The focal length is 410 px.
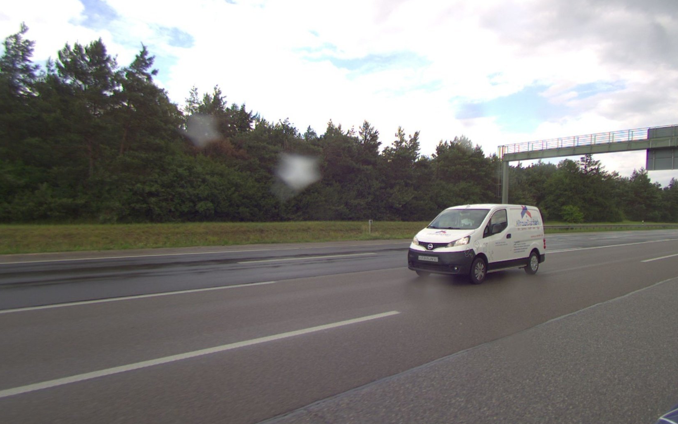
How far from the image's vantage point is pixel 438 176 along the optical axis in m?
55.4

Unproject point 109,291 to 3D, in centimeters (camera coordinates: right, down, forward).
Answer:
(-443, 148, 798)

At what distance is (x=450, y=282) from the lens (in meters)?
9.26

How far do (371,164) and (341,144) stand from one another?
36.9ft

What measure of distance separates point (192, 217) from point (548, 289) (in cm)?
2369

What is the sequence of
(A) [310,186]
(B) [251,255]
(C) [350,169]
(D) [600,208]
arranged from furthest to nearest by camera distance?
(D) [600,208]
(C) [350,169]
(A) [310,186]
(B) [251,255]

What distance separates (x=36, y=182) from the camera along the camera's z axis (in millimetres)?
24492

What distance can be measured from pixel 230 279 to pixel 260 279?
650mm

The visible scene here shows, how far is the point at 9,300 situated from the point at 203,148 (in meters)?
26.5

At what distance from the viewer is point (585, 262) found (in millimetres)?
13362

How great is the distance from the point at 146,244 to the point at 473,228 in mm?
17524

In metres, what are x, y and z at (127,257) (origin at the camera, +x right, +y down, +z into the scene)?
(-7.03, 1.47, 13.74)

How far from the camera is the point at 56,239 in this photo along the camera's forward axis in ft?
64.4

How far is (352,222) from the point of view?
3388 cm

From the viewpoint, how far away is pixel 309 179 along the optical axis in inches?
1568

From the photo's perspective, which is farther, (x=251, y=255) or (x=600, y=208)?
(x=600, y=208)

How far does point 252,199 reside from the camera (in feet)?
103

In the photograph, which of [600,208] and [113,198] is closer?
[113,198]

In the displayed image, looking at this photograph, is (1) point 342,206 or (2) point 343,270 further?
(1) point 342,206

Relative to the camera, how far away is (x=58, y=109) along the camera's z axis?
2368 centimetres

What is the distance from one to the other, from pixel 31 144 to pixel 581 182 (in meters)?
85.1

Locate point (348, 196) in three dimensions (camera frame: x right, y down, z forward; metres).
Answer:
(0.94, -1.32, 37.62)

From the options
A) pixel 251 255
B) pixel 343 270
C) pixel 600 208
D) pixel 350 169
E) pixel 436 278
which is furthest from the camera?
pixel 600 208
